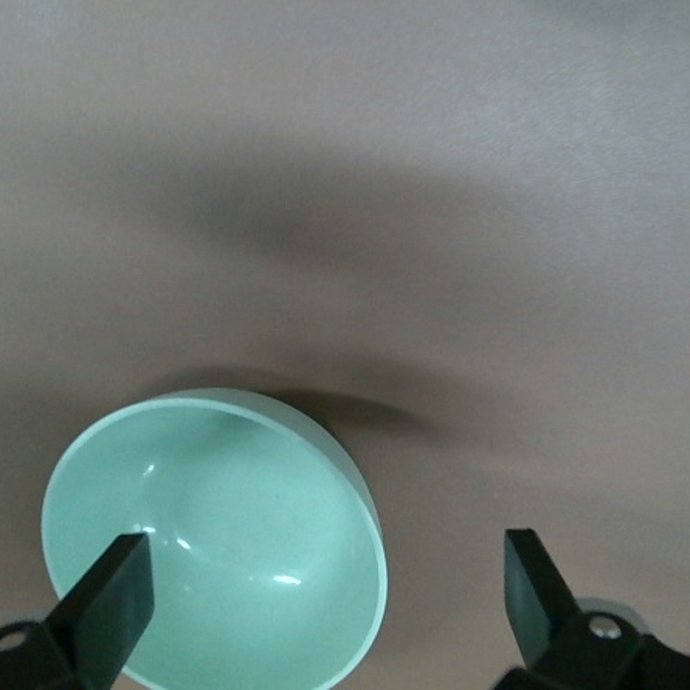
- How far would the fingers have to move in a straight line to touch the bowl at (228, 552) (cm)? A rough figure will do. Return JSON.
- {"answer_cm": 13}
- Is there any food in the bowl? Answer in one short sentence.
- No, the bowl is empty.
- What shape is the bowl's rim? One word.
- Round
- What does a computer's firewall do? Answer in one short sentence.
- It filters network traffic to block unwanted connections.
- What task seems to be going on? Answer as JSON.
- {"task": "grasping or placing a bowl"}
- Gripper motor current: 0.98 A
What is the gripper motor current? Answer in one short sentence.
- The gripper motor current is 0.98 A.
